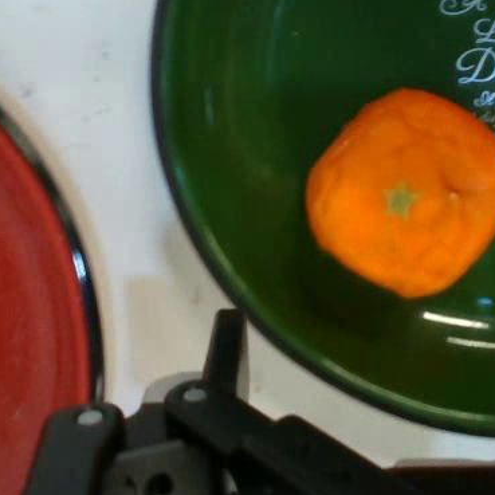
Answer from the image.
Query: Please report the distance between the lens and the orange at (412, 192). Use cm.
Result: Around 23.0 cm.
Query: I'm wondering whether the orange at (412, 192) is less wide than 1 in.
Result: no
